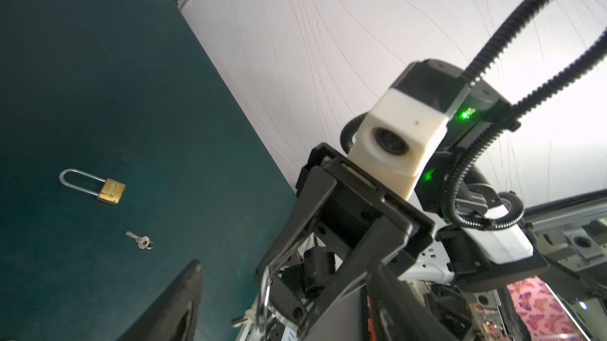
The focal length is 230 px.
Q1. If the gripper were moved 9.3 cm forward, would its fingertips stop short of the key at (144, 243)?
A1. yes

Q2. In this wrist camera shot, should the brass long-shackle padlock at (110, 193) be moved to the right or to the left to line up with the gripper?
A2. right

Q3. With the gripper camera fixed, should the key at (144, 243) be shifted right or left to centre it horizontally?
A3. right

